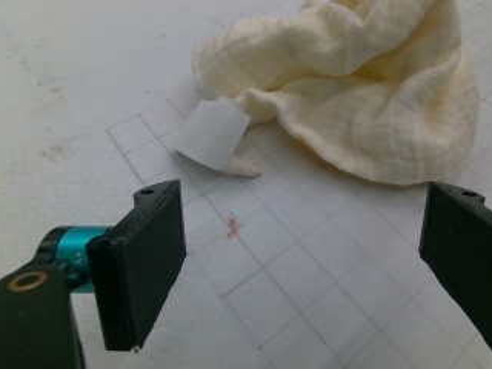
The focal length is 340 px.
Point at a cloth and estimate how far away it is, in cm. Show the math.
Location: (351, 69)
Edge pixels: (203, 92), (477, 92)
Apparent size = 477 - 203 = 274 px
Physical size ≈ 14.4 cm
Depth = focal length · physical size / apparent size = 340 · 14.4 / 274 = 17.9 cm
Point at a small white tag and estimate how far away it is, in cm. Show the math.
Location: (209, 134)
Edge pixels: (196, 160), (230, 99)
Apparent size = √((230 - 196)² + (160 - 99)²) = 70 px
Physical size ≈ 3.5 cm
Depth = focal length · physical size / apparent size = 340 · 3.5 / 70 = 17.0 cm
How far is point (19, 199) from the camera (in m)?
0.16
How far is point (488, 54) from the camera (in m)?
0.24
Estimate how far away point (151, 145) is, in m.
0.18
